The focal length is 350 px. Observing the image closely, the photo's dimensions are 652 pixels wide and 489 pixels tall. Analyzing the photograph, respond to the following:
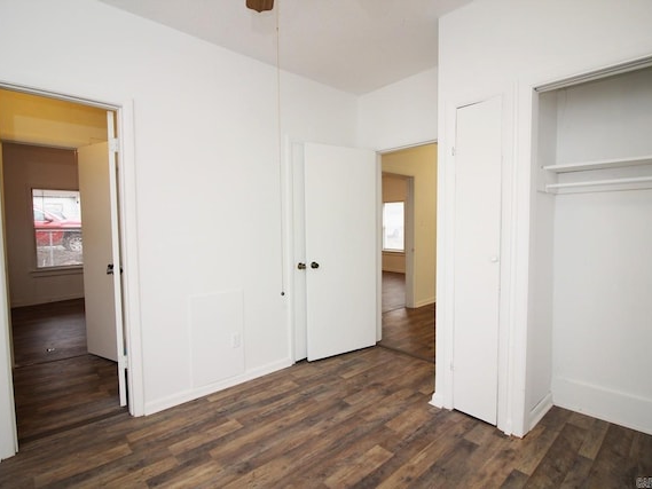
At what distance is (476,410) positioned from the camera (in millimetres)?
2432

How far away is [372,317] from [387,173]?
2.33m

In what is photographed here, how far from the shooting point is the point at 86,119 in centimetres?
361

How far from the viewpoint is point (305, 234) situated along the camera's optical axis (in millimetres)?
3424

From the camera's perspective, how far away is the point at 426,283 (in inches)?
229

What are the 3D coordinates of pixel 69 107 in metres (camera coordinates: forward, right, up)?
(3.53, -2.59, 1.39)

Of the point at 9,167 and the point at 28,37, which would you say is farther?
the point at 9,167

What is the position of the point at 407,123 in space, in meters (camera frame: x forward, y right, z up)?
(3.53, 0.82, 1.23)

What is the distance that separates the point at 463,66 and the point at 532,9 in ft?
1.54

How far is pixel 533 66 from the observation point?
210cm

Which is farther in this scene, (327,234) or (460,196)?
(327,234)

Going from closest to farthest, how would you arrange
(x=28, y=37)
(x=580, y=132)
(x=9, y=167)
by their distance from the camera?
(x=28, y=37), (x=580, y=132), (x=9, y=167)

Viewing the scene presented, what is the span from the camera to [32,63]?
2096mm

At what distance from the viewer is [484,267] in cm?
236

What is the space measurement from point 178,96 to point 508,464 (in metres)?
3.29

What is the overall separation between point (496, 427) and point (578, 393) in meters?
0.73

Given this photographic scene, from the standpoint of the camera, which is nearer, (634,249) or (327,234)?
(634,249)

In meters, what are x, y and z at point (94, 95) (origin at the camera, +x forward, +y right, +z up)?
(2.31, -1.53, 0.98)

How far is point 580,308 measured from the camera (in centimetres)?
253

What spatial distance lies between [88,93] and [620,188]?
11.7 feet

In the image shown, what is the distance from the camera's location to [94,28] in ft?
7.51

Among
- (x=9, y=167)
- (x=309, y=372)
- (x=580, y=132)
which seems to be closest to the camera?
(x=580, y=132)

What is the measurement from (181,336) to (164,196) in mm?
1089
